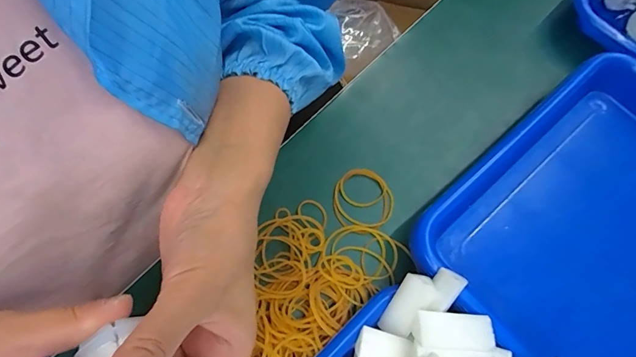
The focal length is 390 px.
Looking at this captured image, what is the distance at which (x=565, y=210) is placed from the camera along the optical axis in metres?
0.315

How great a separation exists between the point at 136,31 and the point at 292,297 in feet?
0.618

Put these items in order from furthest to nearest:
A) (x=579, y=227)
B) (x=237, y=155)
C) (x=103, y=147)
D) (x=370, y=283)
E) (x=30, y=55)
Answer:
(x=579, y=227)
(x=370, y=283)
(x=237, y=155)
(x=103, y=147)
(x=30, y=55)

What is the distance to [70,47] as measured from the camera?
166 mm

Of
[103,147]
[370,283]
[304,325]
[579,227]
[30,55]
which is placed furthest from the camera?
[579,227]

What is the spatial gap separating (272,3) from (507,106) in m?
0.224

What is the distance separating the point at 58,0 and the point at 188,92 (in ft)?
0.238

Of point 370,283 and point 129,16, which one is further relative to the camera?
point 370,283

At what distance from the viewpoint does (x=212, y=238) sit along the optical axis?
0.181m

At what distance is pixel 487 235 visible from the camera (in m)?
0.298

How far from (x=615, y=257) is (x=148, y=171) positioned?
348mm

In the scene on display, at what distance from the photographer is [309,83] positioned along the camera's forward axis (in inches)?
11.62

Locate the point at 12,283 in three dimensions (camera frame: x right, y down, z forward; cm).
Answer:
(-16.5, 5.7, 19.6)

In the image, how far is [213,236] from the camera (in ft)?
0.596

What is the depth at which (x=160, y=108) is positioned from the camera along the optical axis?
0.651 feet

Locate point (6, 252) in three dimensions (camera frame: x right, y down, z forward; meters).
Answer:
(-0.159, 0.038, 0.186)

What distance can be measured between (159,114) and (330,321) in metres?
0.168

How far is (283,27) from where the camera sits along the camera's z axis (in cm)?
27.0

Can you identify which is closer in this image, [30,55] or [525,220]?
[30,55]

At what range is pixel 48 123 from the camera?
16.8 centimetres

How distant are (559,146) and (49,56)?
1.135ft

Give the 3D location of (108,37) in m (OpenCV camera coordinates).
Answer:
(-0.093, -0.062, 0.170)
